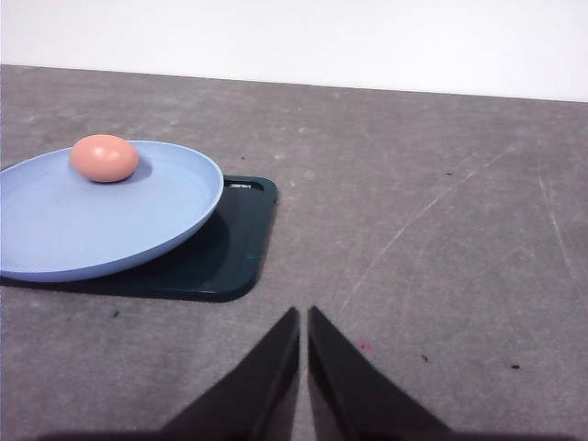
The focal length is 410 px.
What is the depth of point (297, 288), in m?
0.297
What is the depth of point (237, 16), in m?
0.665
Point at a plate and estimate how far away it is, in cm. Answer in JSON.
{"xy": [70, 227], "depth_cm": 33.3}
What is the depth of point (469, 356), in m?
0.254
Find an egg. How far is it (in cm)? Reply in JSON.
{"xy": [103, 158], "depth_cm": 36.6}
